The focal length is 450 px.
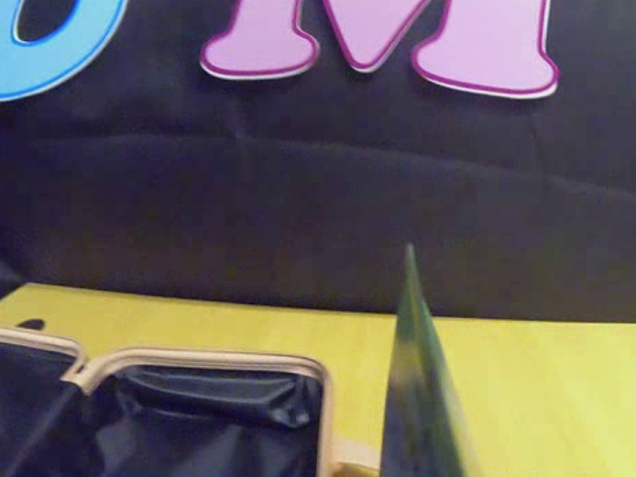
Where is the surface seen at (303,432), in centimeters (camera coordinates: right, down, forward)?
(-2.0, 16.9, 31.5)

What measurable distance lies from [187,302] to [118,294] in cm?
12.4

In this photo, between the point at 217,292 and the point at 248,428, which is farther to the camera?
the point at 217,292

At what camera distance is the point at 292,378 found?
34.8cm

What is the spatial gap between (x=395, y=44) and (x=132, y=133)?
0.988ft

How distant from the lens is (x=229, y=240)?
52.1 cm

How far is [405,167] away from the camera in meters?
0.451

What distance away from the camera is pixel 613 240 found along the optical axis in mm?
454

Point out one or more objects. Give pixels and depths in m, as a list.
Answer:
- pale wood-grain bench (566, 405): 0.372 m
- suitcase (126, 459): 0.289 m

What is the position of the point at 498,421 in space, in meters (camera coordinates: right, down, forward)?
(0.166, 0.201, 0.361)

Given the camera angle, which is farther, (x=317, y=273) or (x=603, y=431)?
(x=317, y=273)

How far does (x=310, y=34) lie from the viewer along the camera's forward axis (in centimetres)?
39.6

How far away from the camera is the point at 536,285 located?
50.1 cm

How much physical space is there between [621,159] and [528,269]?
19.4 centimetres

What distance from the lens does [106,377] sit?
1.175 ft

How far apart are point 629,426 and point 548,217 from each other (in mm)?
287

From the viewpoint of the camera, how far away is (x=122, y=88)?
43.6cm

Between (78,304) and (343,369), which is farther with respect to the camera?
(78,304)
